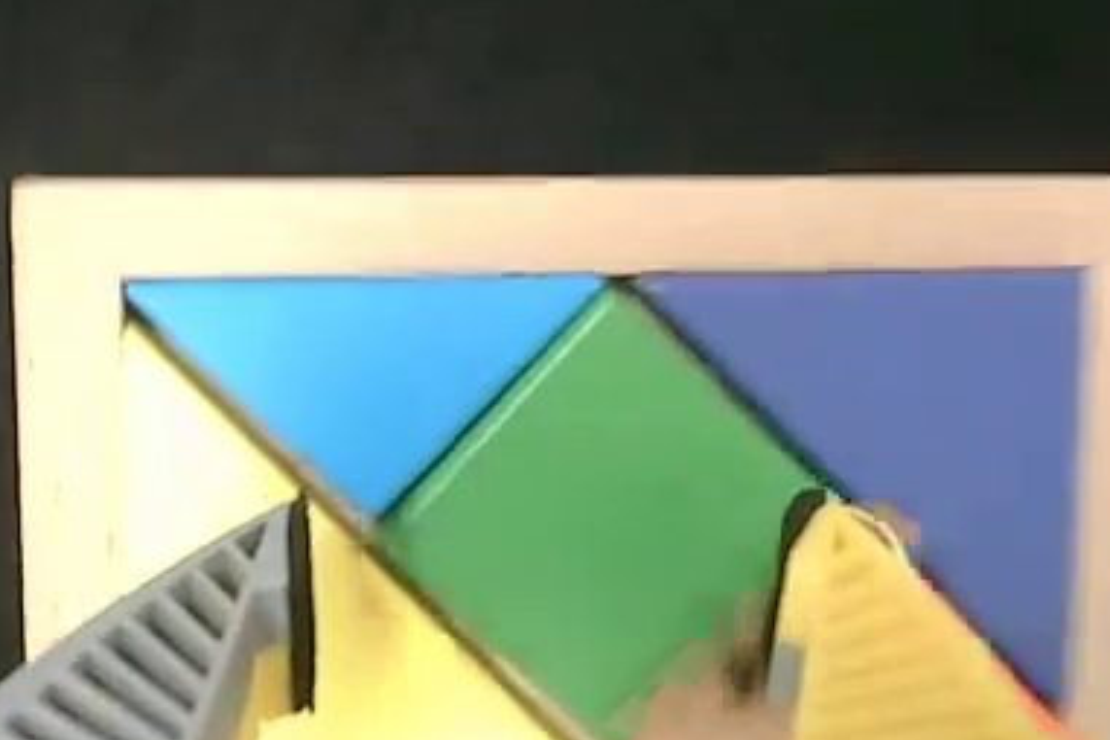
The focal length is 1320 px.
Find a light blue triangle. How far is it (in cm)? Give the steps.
Pixel: (365, 374)
Opposite edges: (364, 277), (366, 510)
Apparent span = sqrt((366 - 364)^2 + (510 - 277)^2) = 233 px
Real span ≈ 2.5 cm
Depth = focal length * real span / apparent span = 1320 * 2.5 / 233 = 14.2 cm
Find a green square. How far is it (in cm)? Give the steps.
Pixel: (598, 520)
Opposite edges: (487, 649), (728, 395)
Apparent span = sqrt((728 - 487)^2 + (649 - 395)^2) = 350 px
Real span ≈ 3.7 cm
Depth = focal length * real span / apparent span = 1320 * 3.7 / 350 = 14.0 cm
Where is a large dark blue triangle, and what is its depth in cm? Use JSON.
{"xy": [927, 386], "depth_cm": 13.6}
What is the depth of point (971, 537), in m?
0.139
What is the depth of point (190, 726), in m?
0.099
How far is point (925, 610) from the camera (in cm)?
11.3
